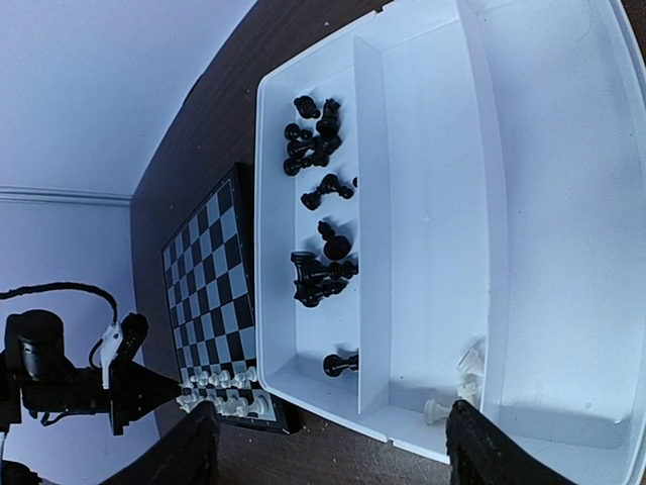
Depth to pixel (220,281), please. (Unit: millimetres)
Looks like 371 millimetres.

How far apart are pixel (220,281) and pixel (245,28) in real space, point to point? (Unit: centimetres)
approx 33.7 centimetres

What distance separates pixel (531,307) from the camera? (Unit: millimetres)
It's roughly 156 millimetres from the lens.

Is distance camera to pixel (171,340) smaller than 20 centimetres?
No.

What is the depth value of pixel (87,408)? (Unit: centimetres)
Maybe 29.6 centimetres.

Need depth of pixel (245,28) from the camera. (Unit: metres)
0.400 metres, roughly.

